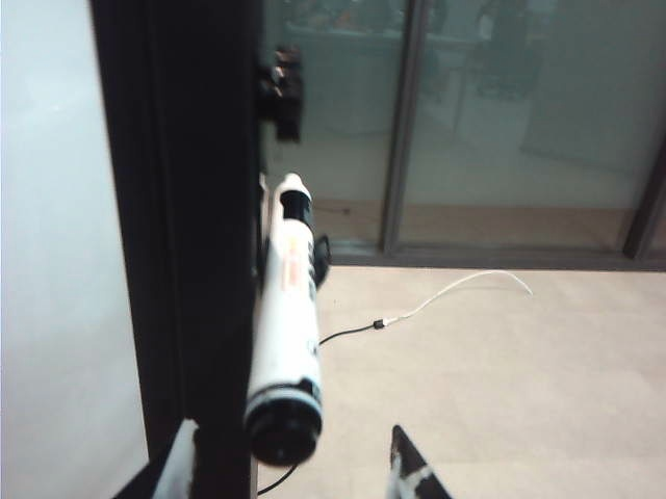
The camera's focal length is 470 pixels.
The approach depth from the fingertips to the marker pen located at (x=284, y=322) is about 2.1 centimeters.
